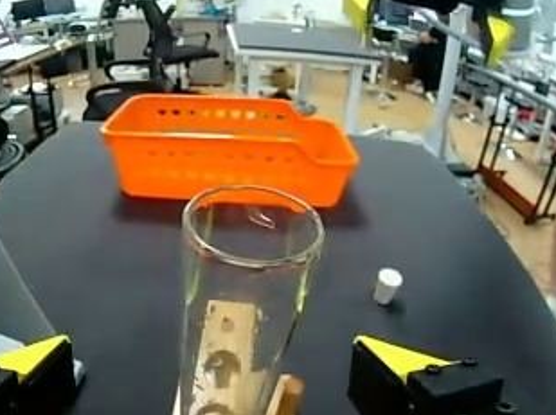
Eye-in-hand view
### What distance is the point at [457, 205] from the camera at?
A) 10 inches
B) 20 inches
B

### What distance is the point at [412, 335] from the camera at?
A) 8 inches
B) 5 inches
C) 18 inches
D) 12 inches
D

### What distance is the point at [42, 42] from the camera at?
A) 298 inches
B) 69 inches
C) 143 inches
B

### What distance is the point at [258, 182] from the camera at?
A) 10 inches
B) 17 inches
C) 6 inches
B

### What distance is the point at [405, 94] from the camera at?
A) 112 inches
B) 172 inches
B

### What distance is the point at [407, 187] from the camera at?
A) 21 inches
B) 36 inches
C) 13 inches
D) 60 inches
A

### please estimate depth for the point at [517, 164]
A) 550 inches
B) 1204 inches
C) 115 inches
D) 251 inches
C

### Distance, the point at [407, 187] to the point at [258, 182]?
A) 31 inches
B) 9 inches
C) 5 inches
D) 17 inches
B

